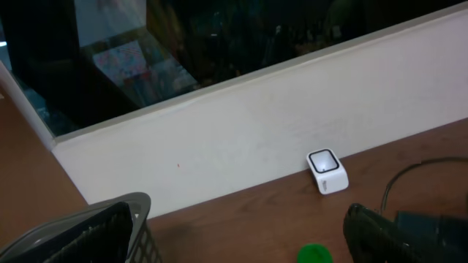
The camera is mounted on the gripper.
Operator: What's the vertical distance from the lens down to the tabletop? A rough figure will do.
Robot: Approximately 20 inches
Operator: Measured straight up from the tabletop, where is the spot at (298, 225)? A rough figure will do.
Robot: Approximately 0 inches
